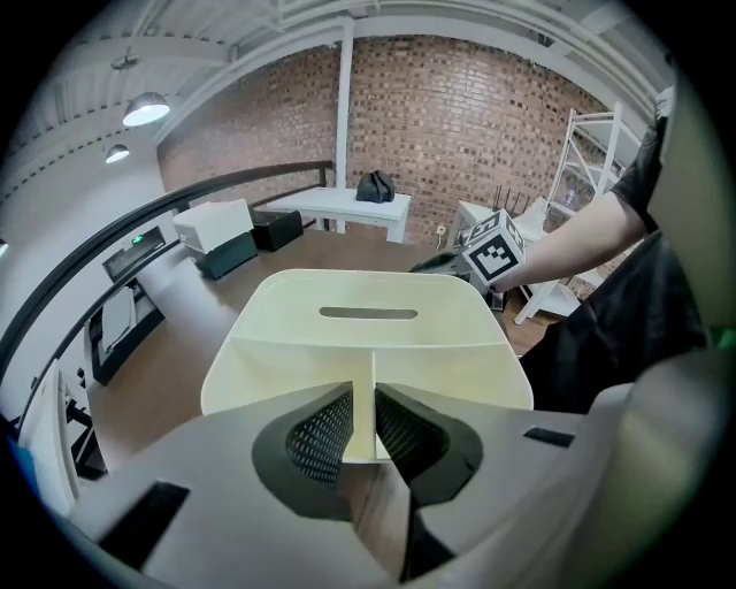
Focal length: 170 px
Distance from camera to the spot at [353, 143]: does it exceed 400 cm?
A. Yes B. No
B

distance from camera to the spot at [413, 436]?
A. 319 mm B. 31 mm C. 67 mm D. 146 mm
C

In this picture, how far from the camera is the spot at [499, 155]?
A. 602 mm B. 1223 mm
B

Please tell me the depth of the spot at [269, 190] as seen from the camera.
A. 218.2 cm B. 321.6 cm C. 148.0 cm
A

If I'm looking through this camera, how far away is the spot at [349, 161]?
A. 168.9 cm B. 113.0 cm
A

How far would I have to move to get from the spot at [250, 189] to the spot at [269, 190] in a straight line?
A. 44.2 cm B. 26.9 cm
A

